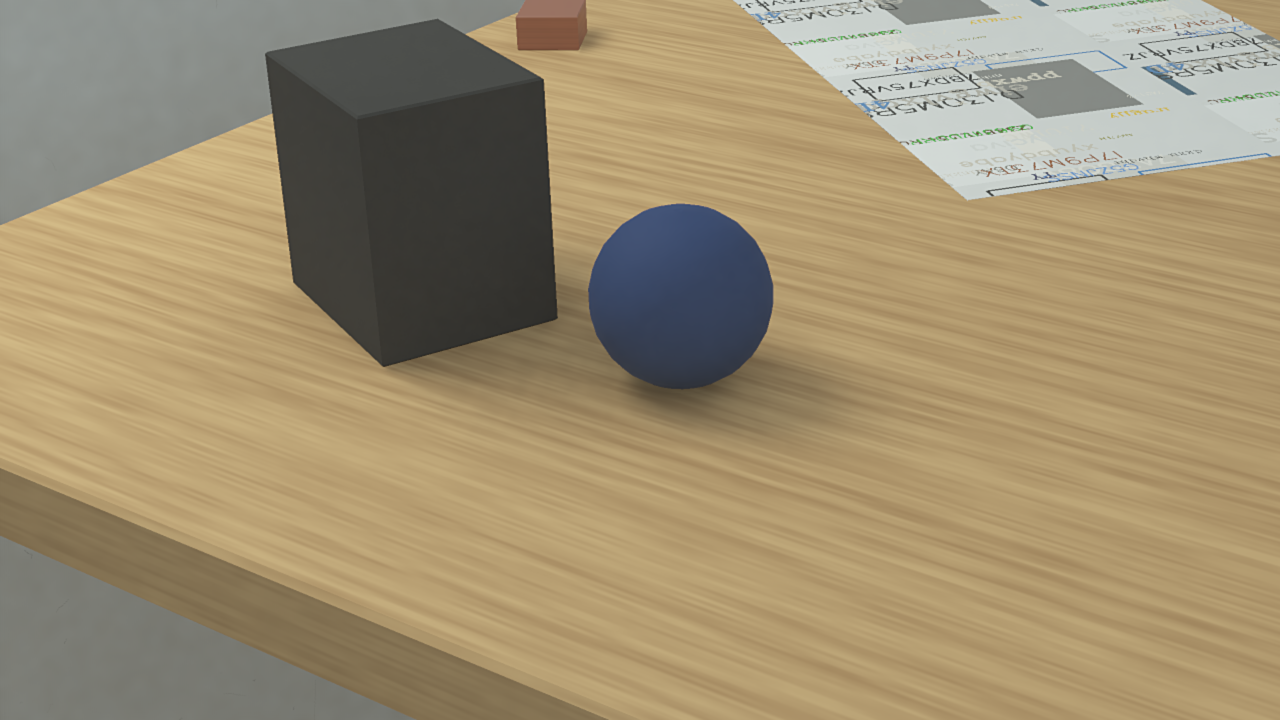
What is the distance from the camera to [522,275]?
0.645 metres

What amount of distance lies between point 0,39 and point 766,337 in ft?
1.854

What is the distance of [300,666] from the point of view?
21.00 inches

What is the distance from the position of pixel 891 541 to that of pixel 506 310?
0.174 meters

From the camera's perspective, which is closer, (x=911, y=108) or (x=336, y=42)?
(x=336, y=42)

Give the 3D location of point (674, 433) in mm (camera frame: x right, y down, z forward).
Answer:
(10, 22, 586)

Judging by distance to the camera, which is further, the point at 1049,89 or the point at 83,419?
the point at 1049,89

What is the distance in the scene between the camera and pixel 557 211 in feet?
2.441

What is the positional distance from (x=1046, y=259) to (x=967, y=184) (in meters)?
0.074

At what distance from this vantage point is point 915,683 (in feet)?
1.548

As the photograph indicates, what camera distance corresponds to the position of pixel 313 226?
0.656 m

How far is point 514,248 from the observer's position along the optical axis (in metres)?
0.639

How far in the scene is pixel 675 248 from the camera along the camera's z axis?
58.0 cm

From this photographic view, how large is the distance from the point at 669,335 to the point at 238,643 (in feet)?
2.601

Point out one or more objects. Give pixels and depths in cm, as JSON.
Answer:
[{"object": "block", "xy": [551, 25], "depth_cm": 91.4}, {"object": "ball", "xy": [680, 296], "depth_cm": 57.7}]

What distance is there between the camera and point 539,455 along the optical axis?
0.577 meters

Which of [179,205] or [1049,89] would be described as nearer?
[179,205]

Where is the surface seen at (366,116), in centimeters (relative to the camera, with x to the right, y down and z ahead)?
(-8.2, -7.3, 59.5)
